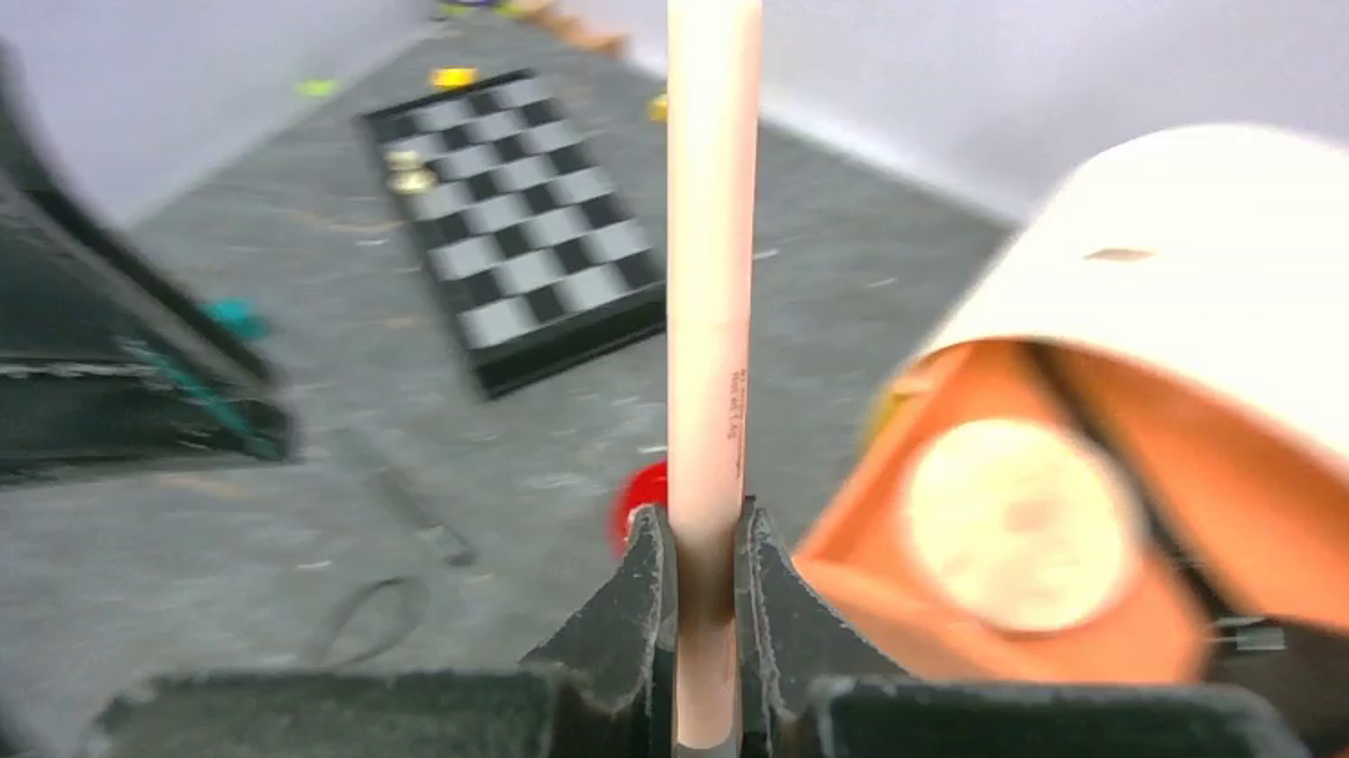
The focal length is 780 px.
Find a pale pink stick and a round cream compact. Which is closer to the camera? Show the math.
Pale pink stick: at (731, 62), depth ≈ 10.0 cm
Round cream compact: at (1024, 523), depth ≈ 29.8 cm
Comparison: 10.0 < 29.8
Answer: pale pink stick
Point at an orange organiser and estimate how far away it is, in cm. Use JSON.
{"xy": [1152, 498], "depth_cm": 30.5}
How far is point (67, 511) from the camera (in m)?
0.508
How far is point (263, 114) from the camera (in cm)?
78.8
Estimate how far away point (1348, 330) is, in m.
0.270
